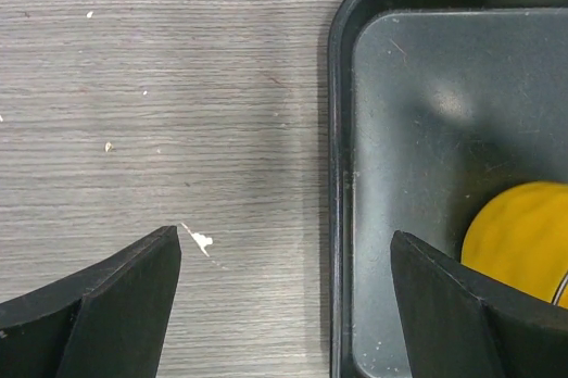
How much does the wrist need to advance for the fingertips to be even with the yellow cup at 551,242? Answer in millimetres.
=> In the gripper's forward direction, the gap from the tips to the yellow cup at 551,242 measures 9 mm.
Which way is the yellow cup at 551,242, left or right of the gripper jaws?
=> With the gripper as reference, the yellow cup at 551,242 sits to the right.
